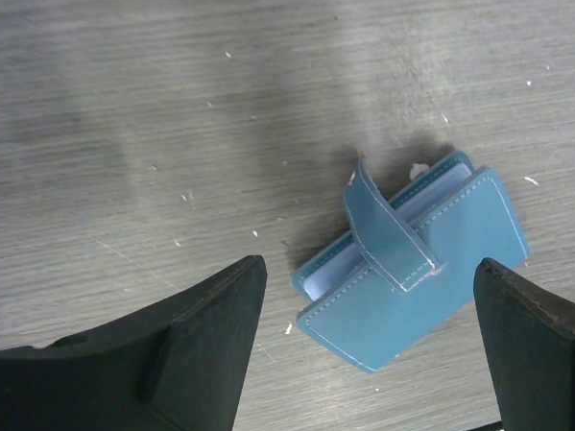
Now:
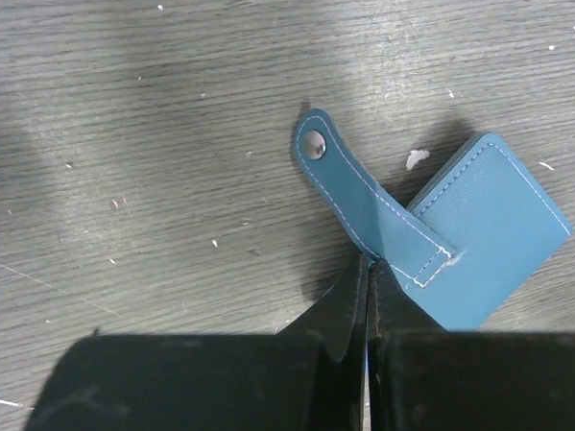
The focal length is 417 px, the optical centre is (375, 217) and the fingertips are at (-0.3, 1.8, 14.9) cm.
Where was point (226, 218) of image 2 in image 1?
[265, 213]
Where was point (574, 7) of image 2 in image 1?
[546, 51]
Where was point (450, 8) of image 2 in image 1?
[443, 53]
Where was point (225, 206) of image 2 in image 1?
[264, 204]
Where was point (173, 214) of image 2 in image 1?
[225, 208]
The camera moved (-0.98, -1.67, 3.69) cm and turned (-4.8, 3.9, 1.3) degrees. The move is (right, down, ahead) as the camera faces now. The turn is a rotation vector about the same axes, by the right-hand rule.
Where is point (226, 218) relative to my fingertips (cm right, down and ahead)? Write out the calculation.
In image 1: (265, 213)
Lens distortion: small
With the camera's turn undone = (265, 213) rotated by (4.8, -3.9, -1.3) degrees = (233, 180)
Parallax in y = 180 - 218 = -38 px
Pixels from centre = 180 - 217 = -37 px
Depth = (focal length * move down - pixels from centre * move ahead) / parallax = (417 * (-1.67) - (-37) * 3.69) / (-38) = (-696.39 - (-136.53)) / (-38) = -559.86 / (-38) = 14.7 cm
Right of the camera = (x - centre x) * depth / focal length = (226 - 375) * 14.7 / 417 = -5.3 cm
Down from the camera = (y - centre y) * depth / focal length = (218 - 217) * 14.7 / 417 = 0.0 cm
Offset = (right, down, depth) - fingertips = (-5.3, 0.0, 14.7) - (-0.3, 1.8, 14.9) = (-5.0, -1.8, -0.2) cm
Between the fingers? maybe
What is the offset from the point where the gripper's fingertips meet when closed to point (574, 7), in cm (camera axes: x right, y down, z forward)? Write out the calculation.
In image 1: (546, 51)
Lens distortion: small
With the camera's turn undone = (546, 51) rotated by (4.8, -3.9, -1.3) degrees = (515, 10)
Parallax in x = 515 - 574 = -59 px
Pixels from centre = 515 - 375 = 140 px
Depth = (focal length * move right - pixels from centre * move ahead) / parallax = (417 * (-0.98) - 140 * 3.69) / (-59) = (-408.66 - 516.6) / (-59) = -925.26 / (-59) = 15.7 cm
Right of the camera = (x - centre x) * depth / focal length = (574 - 375) * 15.7 / 417 = 7.5 cm
Down from the camera = (y - centre y) * depth / focal length = (7 - 217) * 15.7 / 417 = -7.9 cm
Offset = (right, down, depth) - fingertips = (7.5, -7.9, 15.7) - (-0.3, 1.8, 14.9) = (7.8, -9.7, 0.8) cm
Between the fingers? no
